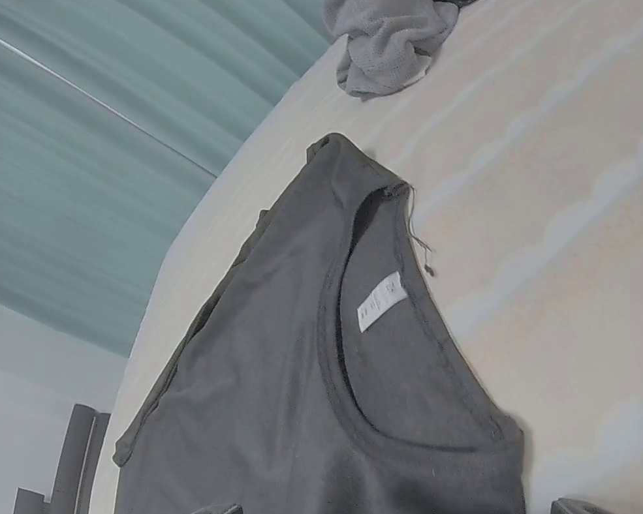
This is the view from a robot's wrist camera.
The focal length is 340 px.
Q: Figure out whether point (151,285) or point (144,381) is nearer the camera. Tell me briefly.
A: Should be point (144,381).
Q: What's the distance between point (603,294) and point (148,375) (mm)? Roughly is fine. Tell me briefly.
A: Best guess: 706 millimetres.
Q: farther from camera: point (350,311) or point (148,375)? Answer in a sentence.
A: Point (148,375), it's more distant.
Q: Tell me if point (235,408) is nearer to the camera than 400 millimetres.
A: yep
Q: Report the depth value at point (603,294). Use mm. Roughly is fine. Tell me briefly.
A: Looks like 91 millimetres.
